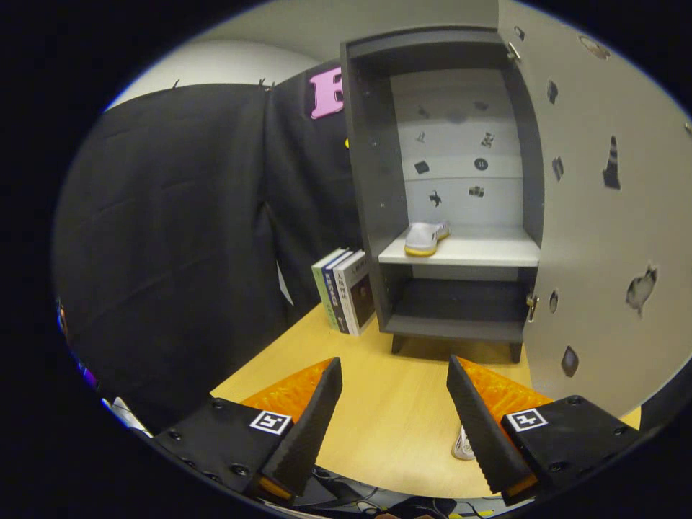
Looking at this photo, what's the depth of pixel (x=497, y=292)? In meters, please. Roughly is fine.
0.54 meters
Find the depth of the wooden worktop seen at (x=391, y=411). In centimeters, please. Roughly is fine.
40 centimeters
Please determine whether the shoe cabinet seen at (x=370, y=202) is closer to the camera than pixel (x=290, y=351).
yep
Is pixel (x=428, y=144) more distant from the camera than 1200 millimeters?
nope
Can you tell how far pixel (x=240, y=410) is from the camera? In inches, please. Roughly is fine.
3 inches
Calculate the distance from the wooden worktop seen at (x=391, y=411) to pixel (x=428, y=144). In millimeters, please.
796 millimeters
